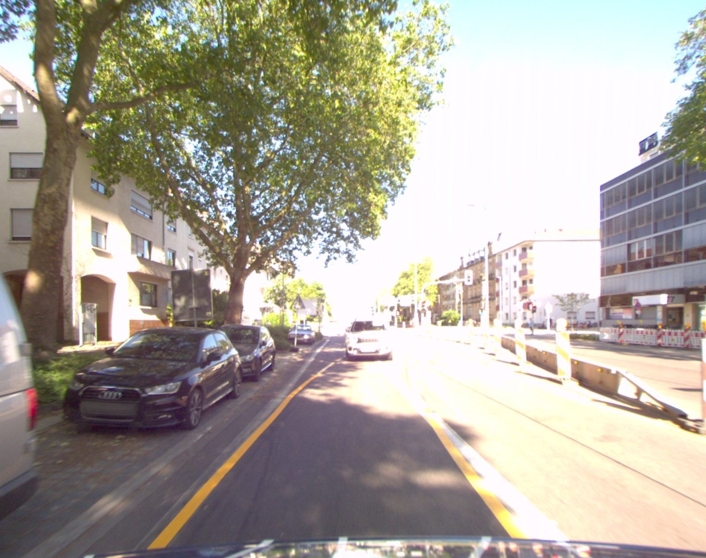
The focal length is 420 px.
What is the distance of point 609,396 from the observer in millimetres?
8119

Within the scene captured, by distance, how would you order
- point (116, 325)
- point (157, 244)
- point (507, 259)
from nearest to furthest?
point (116, 325), point (157, 244), point (507, 259)

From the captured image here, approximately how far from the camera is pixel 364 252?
23725 millimetres

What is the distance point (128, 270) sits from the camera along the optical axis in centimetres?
2640

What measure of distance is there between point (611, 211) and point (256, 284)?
49314 millimetres

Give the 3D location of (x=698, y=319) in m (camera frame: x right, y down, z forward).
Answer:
(29.76, 3.65, 37.07)

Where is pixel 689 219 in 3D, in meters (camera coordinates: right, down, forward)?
(29.09, -4.98, 38.29)

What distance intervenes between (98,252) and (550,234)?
2642 inches

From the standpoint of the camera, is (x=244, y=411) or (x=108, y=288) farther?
(x=108, y=288)

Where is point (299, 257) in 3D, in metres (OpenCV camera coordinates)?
(-3.33, -1.18, 26.27)

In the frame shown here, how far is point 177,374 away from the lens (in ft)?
19.6

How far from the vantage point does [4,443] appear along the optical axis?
243cm

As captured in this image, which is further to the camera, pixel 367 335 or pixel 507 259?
pixel 507 259

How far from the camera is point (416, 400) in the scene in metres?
9.06

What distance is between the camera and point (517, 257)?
7413 cm

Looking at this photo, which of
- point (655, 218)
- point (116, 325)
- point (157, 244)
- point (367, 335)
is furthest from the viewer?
point (655, 218)

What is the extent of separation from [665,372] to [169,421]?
12.9 metres

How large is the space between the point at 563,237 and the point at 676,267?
3195 centimetres

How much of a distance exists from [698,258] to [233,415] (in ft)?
141

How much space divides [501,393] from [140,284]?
26.0m

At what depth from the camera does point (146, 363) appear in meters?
6.18

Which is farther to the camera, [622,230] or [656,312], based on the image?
[622,230]

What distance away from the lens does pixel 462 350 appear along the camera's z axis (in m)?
21.5
